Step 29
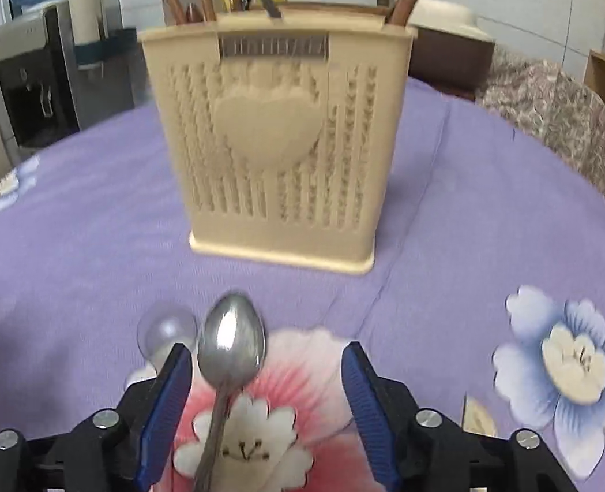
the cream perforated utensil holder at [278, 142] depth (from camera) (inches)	7
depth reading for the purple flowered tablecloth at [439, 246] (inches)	10
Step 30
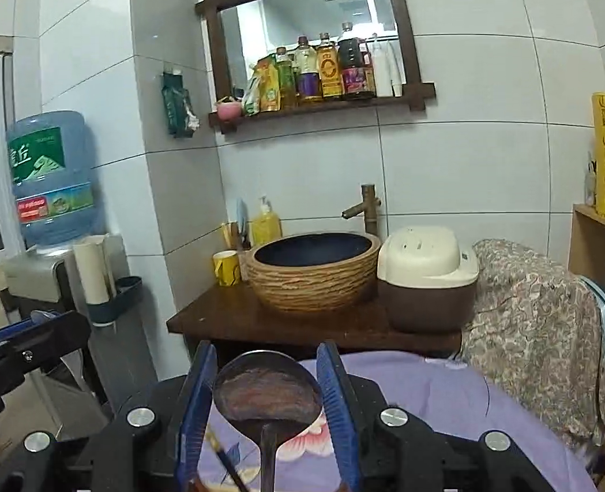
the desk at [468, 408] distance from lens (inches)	19
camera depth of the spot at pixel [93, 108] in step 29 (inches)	32
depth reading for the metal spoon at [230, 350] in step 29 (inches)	7
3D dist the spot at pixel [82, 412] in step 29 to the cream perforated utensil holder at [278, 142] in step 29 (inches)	7
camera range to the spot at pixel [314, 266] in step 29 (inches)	9
